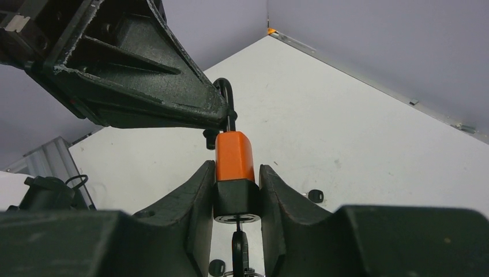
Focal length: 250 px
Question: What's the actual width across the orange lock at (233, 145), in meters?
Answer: About 0.019 meters.

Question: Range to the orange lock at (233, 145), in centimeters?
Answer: About 13.0 centimeters.

